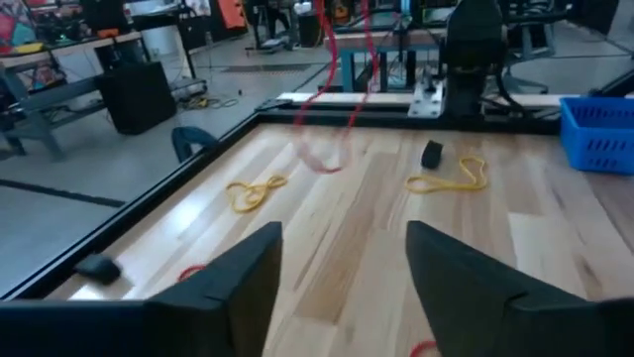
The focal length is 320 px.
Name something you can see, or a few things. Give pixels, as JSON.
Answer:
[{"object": "red rubber band", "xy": [320, 167]}]

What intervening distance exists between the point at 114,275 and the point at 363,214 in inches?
10.08

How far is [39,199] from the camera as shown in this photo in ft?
7.376

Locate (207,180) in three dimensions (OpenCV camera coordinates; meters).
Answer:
(-0.159, 0.000, 0.458)

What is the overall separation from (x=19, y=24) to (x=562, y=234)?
4.205 metres

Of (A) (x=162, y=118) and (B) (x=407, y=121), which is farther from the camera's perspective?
(A) (x=162, y=118)

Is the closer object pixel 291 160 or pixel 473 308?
pixel 473 308

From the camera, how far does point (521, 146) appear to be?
0.444m

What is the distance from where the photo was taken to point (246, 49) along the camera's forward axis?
5854 millimetres

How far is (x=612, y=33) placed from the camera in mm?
3506

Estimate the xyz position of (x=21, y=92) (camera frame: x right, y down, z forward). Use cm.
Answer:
(-243.9, -72.5, 260.5)

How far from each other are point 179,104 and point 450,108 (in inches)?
151.22

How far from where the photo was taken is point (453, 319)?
7.7 cm

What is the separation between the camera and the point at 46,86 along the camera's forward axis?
3161mm

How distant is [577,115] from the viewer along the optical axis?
0.431 m

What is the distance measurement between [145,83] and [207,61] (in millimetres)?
2295

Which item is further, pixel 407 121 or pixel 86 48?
pixel 86 48

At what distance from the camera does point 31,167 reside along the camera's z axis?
2749 millimetres
